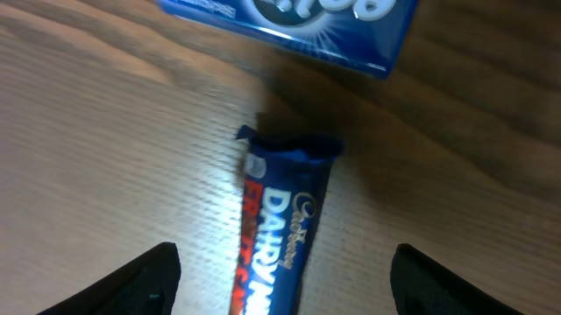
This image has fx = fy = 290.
Question: Is it necessary for the blue Eclipse gum pack seen at 347,31 to move right to become aligned with the motionless gripper?
Answer: no

Question: is the gripper's straight-ahead path more than 1.4 cm wide of the blue packet seen at 287,164?
Answer: yes

Question: Which vertical direction in the frame gets the blue packet seen at 287,164 over to the blue Eclipse gum pack seen at 347,31?
Answer: up

